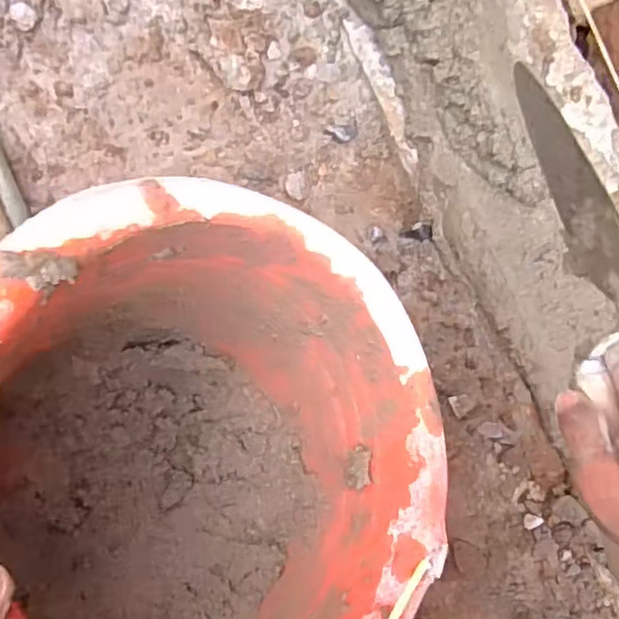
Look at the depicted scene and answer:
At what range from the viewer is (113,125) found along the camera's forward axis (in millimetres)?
561

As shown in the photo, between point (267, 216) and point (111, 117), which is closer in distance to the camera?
point (267, 216)

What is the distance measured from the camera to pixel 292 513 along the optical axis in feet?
1.464

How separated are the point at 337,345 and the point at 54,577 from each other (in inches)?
9.23

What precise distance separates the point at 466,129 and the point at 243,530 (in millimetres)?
349

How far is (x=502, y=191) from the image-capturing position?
1.753 ft

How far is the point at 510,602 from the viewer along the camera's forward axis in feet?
1.668

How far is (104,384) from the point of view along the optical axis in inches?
18.49

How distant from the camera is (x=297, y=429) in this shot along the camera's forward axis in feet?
1.505

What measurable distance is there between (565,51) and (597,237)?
11.37 inches

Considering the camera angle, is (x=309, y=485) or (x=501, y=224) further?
(x=501, y=224)

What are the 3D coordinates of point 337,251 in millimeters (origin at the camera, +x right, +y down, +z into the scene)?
(17, -31, 376)

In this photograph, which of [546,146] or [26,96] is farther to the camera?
[26,96]

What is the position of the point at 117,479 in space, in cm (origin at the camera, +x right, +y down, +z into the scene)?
(-13.4, 12.0, 45.5)

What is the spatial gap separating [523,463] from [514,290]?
145 mm

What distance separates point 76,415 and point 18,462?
0.048m

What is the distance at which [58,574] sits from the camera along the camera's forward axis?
413 mm

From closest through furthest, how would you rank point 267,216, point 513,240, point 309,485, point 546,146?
point 267,216
point 546,146
point 309,485
point 513,240

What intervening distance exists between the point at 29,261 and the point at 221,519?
25.1 cm

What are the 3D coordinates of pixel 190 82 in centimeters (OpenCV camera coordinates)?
(-9.4, -18.0, 56.3)

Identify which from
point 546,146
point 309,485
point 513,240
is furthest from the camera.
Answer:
point 513,240

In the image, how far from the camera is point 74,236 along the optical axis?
0.289 m

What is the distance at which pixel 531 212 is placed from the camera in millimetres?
536
